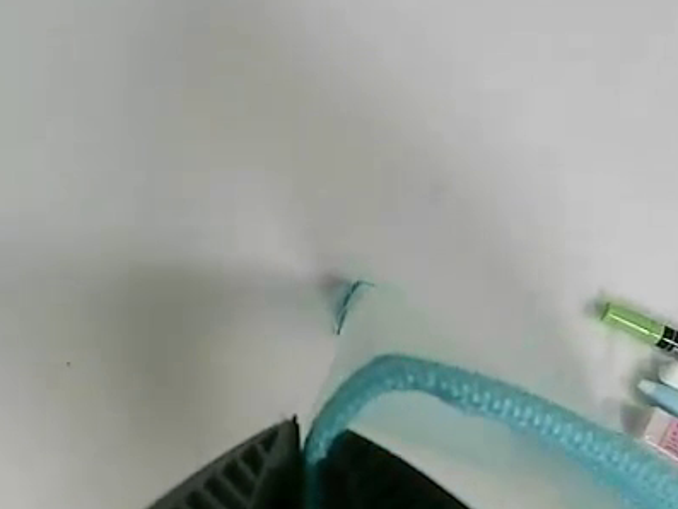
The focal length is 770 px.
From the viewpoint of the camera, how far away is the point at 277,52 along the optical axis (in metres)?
0.339

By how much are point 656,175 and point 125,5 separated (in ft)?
0.800

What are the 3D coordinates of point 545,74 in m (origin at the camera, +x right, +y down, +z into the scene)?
(0.094, -0.082, 0.353)

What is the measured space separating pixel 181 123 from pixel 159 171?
0.90 inches

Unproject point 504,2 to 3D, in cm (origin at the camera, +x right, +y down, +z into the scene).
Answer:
(7.7, -11.6, 36.1)

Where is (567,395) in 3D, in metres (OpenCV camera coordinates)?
(0.094, 0.058, 0.313)

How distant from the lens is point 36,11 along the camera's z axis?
0.334 metres

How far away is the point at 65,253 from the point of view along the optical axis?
311 mm

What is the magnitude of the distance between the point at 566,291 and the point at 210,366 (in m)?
0.149

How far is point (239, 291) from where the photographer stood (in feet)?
1.022

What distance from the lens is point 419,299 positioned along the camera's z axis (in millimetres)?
316

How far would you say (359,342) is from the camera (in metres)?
0.310

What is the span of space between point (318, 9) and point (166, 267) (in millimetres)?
134

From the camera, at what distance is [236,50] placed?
0.338m

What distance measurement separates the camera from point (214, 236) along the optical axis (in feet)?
1.036

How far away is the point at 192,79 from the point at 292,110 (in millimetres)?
45

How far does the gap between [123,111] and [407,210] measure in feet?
0.412

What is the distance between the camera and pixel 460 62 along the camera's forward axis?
0.349 m
